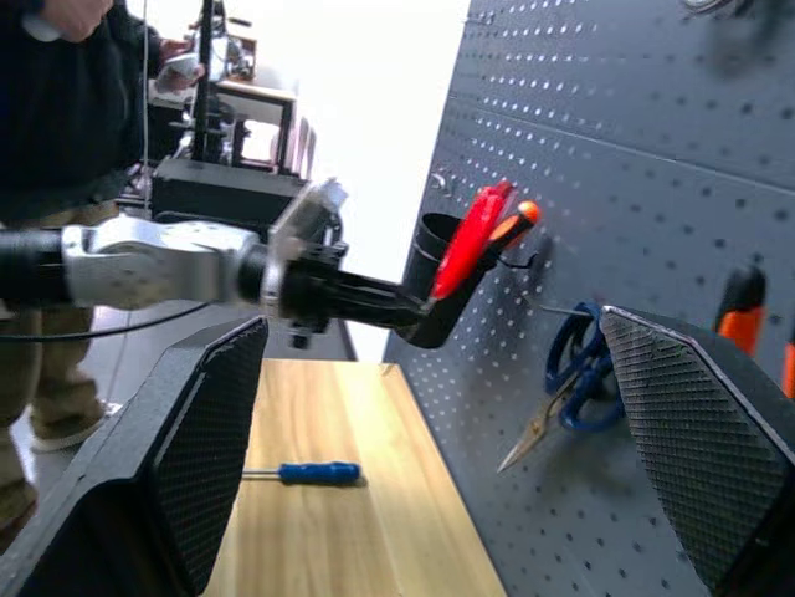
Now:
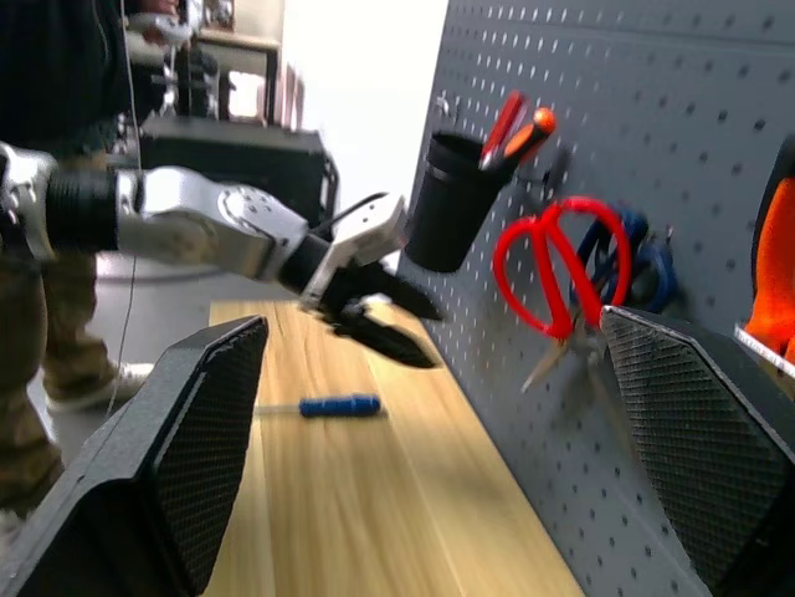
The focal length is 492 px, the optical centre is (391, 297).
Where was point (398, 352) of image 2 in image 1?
moved
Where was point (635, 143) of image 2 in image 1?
[611, 243]
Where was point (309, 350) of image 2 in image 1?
[295, 410]
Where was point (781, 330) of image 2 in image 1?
hidden
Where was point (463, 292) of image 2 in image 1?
[449, 363]
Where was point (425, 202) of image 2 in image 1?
[414, 276]
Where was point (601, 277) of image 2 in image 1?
[575, 371]
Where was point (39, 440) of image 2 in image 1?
[16, 482]
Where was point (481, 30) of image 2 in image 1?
[477, 116]
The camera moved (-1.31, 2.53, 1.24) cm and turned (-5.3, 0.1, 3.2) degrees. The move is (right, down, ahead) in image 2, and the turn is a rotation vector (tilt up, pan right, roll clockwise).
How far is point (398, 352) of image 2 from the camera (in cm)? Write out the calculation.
Match in image 1: it moved, so can't triangulate
Depth by eye ≈ 42.0 cm
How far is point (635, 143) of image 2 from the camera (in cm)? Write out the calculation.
Match in image 1: (611, 243)
Lens distortion: small
Corrected for the turn = (611, 243) rotated by (5.3, -0.1, -3.2) degrees = (609, 184)
Parallax in y = 184 - 143 = 41 px
Pixels from centre = 184 - 297 = -113 px
Depth = (focal length · move down - pixels from centre · move ahead) / parallax = (492 · 2.53 - (-113) · 1.24) / 41 = (1244.76 - (-140.12)) / 41 = 1384.88 / 41 = 33.8 cm
